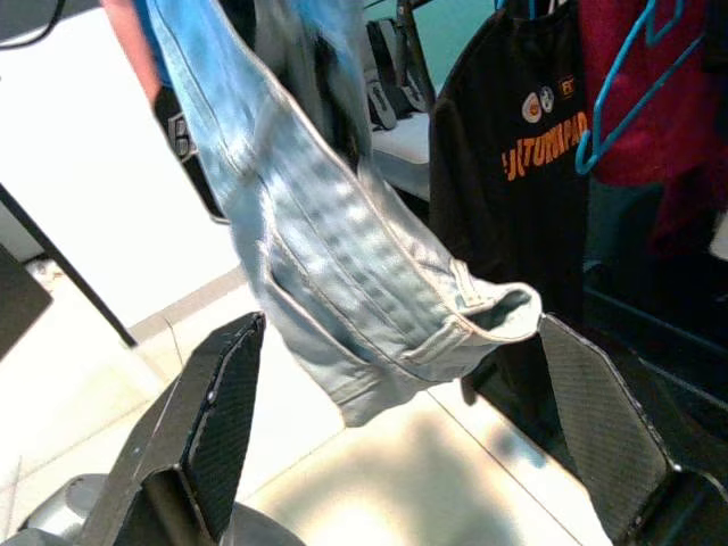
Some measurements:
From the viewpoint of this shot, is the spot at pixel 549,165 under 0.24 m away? no
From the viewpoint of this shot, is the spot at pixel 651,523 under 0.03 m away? no
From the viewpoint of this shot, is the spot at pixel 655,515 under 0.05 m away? no
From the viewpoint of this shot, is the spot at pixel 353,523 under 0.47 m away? no
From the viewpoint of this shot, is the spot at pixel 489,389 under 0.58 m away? no
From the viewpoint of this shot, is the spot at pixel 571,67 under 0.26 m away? no
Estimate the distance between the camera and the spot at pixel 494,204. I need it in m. It's 0.572 m away.
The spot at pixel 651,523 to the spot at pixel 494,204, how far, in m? Estimated: 0.527 m.
